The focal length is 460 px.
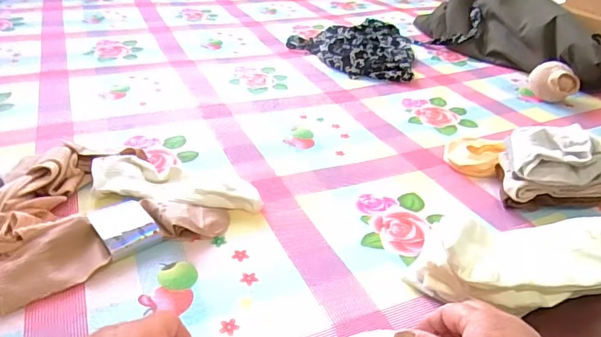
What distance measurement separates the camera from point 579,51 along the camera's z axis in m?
0.844

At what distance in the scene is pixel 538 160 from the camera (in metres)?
0.535

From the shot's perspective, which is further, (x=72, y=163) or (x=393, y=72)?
(x=393, y=72)

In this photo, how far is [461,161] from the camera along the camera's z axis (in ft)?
2.109

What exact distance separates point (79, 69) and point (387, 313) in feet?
2.582

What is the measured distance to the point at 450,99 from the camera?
0.859m

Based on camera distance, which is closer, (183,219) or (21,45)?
(183,219)

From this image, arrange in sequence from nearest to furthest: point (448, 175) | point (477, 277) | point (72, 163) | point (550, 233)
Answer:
point (477, 277)
point (550, 233)
point (72, 163)
point (448, 175)

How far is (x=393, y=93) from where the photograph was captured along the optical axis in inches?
34.72

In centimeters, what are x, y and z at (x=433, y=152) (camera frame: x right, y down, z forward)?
(20.2, -2.4, 70.1)

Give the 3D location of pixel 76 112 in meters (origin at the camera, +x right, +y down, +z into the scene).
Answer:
(-0.359, -0.089, 0.738)

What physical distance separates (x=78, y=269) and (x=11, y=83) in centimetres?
55.5

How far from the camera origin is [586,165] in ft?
1.765

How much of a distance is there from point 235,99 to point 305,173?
26.6cm

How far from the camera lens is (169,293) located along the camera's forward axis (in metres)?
0.433

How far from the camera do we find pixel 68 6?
4.127 feet

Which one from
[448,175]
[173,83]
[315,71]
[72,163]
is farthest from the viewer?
[315,71]

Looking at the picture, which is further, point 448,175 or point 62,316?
point 448,175

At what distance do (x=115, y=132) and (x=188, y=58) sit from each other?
36.7 centimetres

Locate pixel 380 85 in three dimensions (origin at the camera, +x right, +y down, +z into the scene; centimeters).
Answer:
(15.6, -16.3, 90.5)

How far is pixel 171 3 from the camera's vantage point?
1.376 m

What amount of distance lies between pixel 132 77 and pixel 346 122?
42.1 cm

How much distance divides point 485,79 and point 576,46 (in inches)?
6.70
